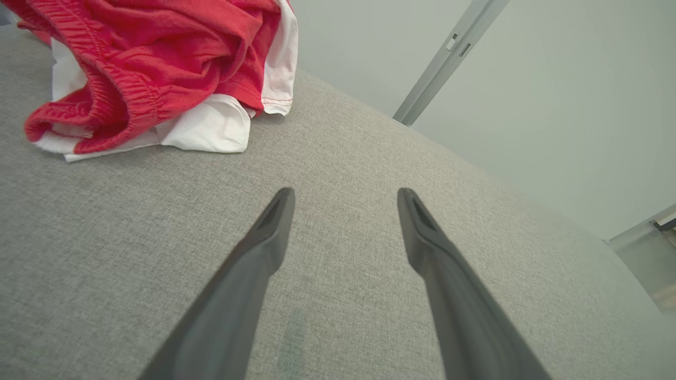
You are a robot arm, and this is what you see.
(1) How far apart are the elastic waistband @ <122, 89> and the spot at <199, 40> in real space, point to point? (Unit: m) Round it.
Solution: ~0.06m
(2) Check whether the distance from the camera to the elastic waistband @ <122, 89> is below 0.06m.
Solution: no
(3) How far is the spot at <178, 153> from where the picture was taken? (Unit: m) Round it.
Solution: ~0.19m
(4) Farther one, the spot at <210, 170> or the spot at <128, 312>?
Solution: the spot at <210, 170>
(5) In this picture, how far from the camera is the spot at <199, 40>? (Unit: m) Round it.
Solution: ~0.17m
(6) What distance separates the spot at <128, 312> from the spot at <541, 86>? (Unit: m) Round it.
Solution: ~0.90m
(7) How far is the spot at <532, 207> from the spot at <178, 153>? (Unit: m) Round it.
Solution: ~0.53m
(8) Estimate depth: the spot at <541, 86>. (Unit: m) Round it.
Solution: ~0.67m
